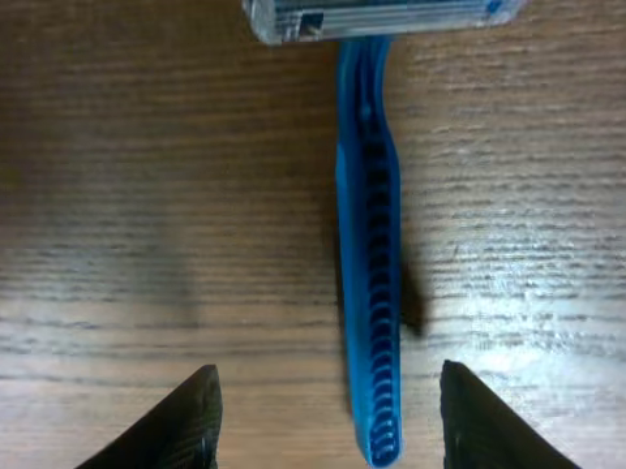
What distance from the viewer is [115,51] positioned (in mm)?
82

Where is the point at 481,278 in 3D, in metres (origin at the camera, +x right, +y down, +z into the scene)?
(0.039, 0.010, 0.098)

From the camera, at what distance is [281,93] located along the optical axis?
83 millimetres

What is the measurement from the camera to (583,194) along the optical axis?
0.288ft

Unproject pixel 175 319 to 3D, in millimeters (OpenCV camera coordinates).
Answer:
(-35, 22, 109)

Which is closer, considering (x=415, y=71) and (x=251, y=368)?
(x=415, y=71)

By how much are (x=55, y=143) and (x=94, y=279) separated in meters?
0.03

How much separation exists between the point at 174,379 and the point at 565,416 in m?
0.11

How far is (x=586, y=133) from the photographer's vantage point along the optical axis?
82 mm

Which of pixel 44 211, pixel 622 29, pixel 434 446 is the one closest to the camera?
pixel 622 29

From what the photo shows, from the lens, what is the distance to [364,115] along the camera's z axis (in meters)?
0.08

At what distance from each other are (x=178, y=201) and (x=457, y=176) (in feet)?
0.20

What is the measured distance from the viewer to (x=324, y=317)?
0.346 ft

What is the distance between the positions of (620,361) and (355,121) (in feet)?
0.30

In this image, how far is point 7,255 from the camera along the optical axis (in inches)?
4.09

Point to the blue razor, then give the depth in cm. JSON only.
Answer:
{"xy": [371, 261], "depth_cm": 9.1}

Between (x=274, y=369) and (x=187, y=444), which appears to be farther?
(x=274, y=369)

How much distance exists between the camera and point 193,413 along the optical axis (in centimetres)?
7.7

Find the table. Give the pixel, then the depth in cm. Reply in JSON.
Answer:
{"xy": [63, 196], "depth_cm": 9.6}
